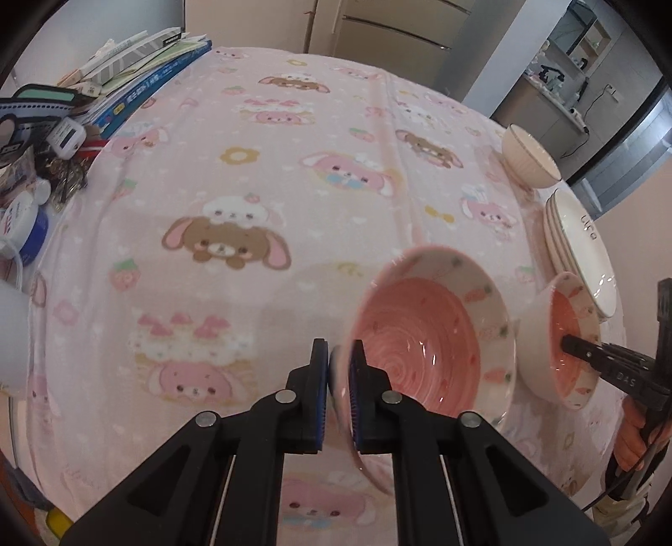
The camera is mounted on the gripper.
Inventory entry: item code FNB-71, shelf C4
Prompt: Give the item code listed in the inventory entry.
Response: FNB-71

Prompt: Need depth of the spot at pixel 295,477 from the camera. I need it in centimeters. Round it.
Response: 12 centimeters

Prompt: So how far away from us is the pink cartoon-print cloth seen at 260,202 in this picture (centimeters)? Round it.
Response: 19 centimeters

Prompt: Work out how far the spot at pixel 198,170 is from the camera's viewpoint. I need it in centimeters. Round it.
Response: 19 centimeters

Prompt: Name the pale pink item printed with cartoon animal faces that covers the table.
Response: A tablecloth

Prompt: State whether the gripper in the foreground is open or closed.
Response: Slightly open

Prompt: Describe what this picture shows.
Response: A black gripper is at the rim of a pink-lined bowl on a table covered with a pink cartoon-print cloth, with more bowls and stacked plates on the right and clutter on the left.

